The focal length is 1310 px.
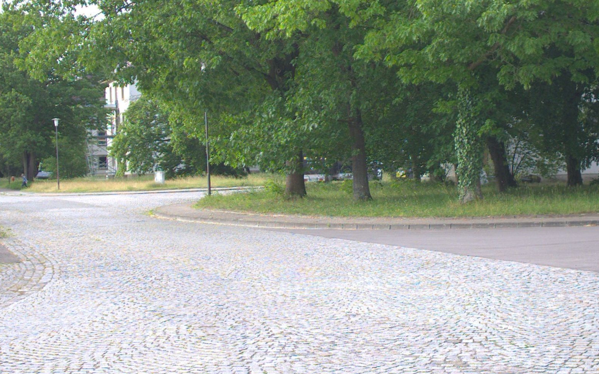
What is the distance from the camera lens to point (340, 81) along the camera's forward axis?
39.4 m

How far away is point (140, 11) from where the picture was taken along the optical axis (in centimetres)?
3705

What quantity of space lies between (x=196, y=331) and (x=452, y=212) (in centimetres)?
1992

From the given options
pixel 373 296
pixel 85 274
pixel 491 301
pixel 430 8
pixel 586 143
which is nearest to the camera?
pixel 491 301

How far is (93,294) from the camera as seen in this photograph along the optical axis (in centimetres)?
1647

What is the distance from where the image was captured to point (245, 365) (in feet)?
31.4

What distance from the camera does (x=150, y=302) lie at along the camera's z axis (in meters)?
15.0

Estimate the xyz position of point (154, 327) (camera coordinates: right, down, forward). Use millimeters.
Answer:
(-1365, 1315, 12226)

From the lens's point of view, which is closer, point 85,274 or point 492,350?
point 492,350

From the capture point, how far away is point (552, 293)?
13.9 metres

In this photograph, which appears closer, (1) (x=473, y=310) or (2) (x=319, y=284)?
(1) (x=473, y=310)

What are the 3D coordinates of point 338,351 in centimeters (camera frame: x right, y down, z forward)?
(30, 127, 1014)

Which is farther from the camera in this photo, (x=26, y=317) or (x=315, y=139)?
(x=315, y=139)

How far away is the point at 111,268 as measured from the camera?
66.7 ft

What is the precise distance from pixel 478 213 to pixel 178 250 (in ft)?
30.7

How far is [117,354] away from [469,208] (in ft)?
71.3

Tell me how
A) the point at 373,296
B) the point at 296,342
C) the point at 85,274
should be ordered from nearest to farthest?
the point at 296,342
the point at 373,296
the point at 85,274

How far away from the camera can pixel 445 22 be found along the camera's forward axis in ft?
91.2

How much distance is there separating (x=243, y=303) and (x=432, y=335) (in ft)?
12.4

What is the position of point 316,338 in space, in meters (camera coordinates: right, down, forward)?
(0.14, 1.26, 10.95)

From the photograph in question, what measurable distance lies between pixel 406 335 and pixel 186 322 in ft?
8.08

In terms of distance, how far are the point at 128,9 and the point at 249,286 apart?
27.6 meters

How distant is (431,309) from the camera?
12825mm
